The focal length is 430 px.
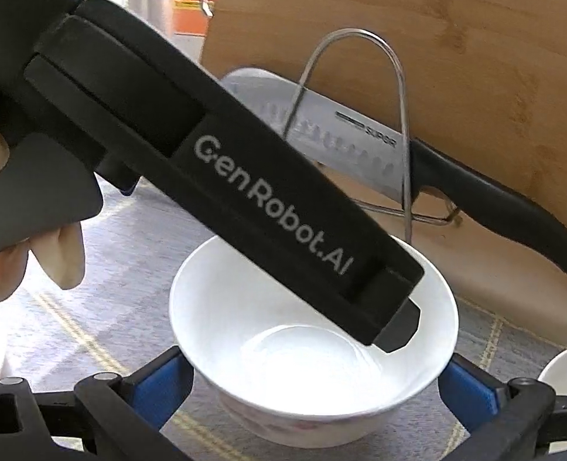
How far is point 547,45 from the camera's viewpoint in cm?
21.7

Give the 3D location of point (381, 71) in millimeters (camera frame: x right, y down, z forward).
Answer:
(64, -107, 274)

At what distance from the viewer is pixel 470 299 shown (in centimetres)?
26.9

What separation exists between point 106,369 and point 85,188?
14.5 cm

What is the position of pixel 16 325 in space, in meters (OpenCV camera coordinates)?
(-0.175, 0.058, 0.240)

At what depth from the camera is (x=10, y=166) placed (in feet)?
0.317

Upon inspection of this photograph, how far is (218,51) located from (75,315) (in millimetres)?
236

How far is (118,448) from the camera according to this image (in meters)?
0.064

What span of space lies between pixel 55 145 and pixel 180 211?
0.247 m

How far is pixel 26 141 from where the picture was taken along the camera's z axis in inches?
3.77

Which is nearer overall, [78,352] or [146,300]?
[78,352]

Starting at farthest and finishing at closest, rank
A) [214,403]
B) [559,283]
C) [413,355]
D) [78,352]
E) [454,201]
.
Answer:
[559,283] > [454,201] > [78,352] > [214,403] > [413,355]

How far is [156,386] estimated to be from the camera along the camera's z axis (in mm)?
114

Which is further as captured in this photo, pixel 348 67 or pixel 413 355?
pixel 348 67

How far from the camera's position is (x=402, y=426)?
7.66 inches

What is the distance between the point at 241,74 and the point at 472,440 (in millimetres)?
314

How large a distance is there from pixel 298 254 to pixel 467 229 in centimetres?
29.5

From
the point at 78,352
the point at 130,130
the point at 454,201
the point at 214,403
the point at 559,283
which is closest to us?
the point at 130,130

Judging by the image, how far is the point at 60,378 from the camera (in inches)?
8.29

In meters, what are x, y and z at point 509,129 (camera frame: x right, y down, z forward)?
(0.140, -0.065, 0.241)

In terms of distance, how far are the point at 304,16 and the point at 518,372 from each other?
28.4 centimetres

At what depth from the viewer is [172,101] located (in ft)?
0.225

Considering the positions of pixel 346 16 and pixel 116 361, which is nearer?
pixel 116 361
